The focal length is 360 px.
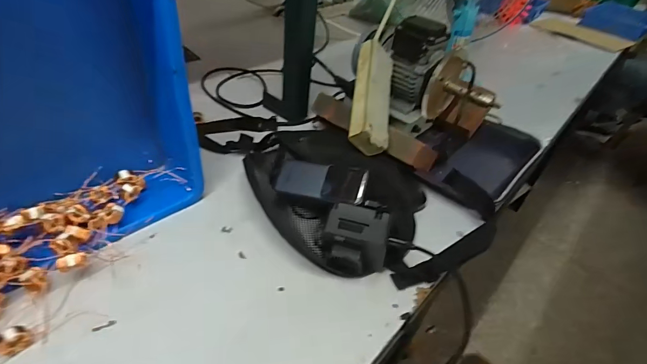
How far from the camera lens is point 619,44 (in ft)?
4.170

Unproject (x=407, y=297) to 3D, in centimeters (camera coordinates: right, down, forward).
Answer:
(10.1, 13.9, 43.4)

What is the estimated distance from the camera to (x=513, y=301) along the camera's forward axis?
4.150 ft

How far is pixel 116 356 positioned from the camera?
1.173 feet

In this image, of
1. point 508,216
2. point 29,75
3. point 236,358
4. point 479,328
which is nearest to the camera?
point 236,358

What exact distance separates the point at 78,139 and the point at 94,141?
0.018m

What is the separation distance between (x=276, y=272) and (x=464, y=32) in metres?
0.625

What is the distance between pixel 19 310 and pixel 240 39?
1170mm

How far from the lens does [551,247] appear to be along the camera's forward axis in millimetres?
1529

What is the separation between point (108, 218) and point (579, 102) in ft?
3.484

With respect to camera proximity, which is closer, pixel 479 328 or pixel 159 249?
pixel 159 249

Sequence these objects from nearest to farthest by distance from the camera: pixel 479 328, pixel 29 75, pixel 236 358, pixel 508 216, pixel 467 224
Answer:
pixel 236 358 → pixel 29 75 → pixel 467 224 → pixel 479 328 → pixel 508 216

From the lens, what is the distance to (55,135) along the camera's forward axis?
0.453 meters

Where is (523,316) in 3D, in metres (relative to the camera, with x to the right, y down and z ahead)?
(0.685, 0.461, 1.237)

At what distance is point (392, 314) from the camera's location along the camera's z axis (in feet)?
1.374

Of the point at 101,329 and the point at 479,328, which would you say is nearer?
the point at 101,329

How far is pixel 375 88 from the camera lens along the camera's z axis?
0.547 metres

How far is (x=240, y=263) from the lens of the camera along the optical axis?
1.486 feet

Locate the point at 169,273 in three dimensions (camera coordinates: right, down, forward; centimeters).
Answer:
(-18.6, 11.0, 43.4)

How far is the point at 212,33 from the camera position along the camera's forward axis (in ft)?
4.350

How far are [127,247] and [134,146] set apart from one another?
5.50 inches

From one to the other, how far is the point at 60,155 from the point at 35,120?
0.049m
